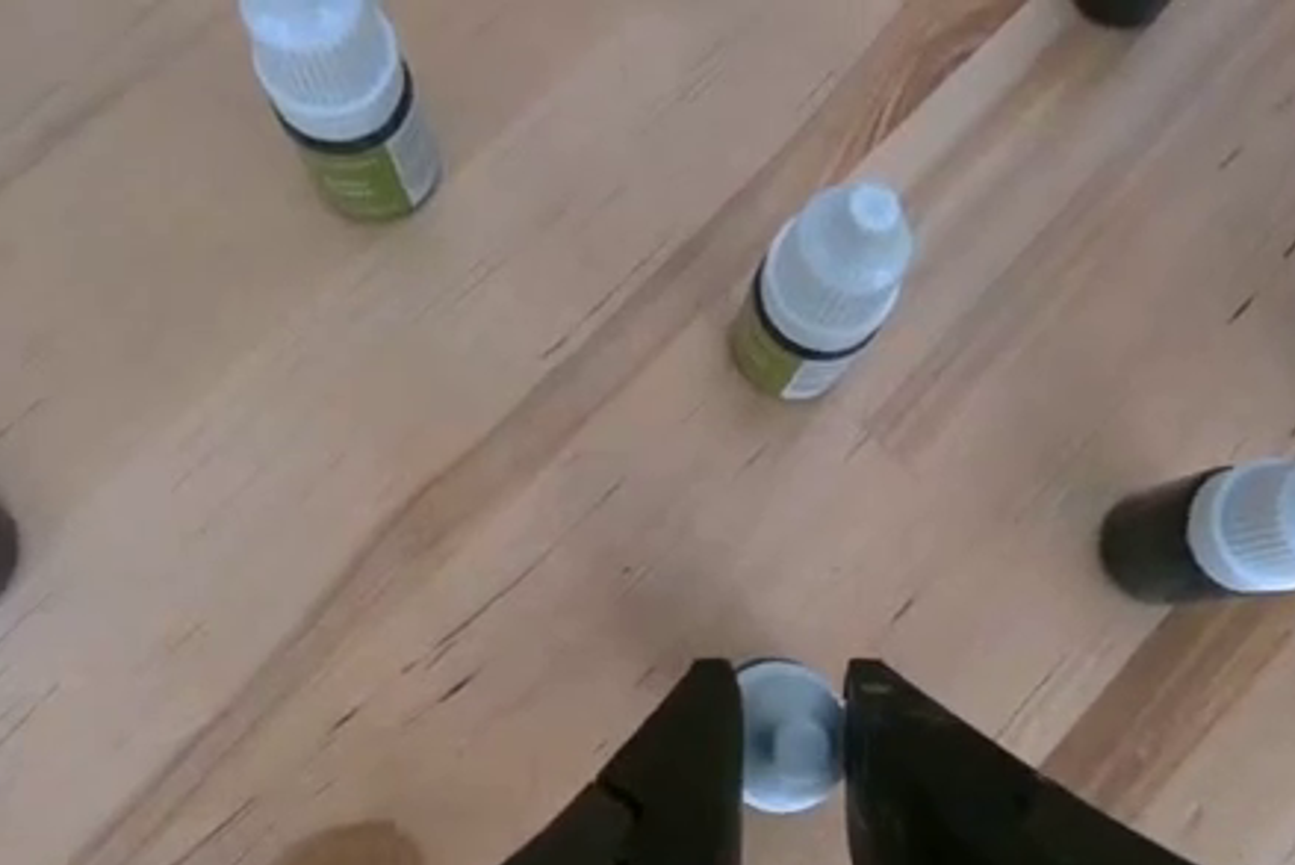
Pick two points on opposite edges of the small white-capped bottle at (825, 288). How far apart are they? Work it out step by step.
Real size ~ 1.7 cm
Endpoints: (765, 258), (886, 319)
Size in the image = sqrt((886 - 765)**2 + (319 - 258)**2) = 136 px
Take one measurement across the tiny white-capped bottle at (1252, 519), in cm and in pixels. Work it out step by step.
Real size ~ 1.7 cm
Endpoints: (1247, 465), (1260, 592)
Size in the image = sqrt((1260 - 1247)**2 + (592 - 465)**2) = 128 px
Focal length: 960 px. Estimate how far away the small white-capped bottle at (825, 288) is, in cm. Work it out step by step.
Distance = focal length * real size / size in the image = 960 * 1.7 / 136 = 12.0 cm
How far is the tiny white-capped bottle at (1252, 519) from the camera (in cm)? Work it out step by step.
Distance = focal length * real size / size in the image = 960 * 1.7 / 128 = 12.8 cm
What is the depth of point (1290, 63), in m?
0.171
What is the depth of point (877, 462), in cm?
15.3
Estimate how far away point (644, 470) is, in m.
0.148
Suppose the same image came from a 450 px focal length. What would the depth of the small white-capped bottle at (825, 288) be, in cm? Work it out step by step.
Distance = focal length * real size / size in the image = 450 * 1.7 / 136 = 5.6 cm
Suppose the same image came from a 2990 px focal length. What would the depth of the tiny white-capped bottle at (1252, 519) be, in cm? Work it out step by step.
Distance = focal length * real size / size in the image = 2990 * 1.7 / 128 = 39.7 cm
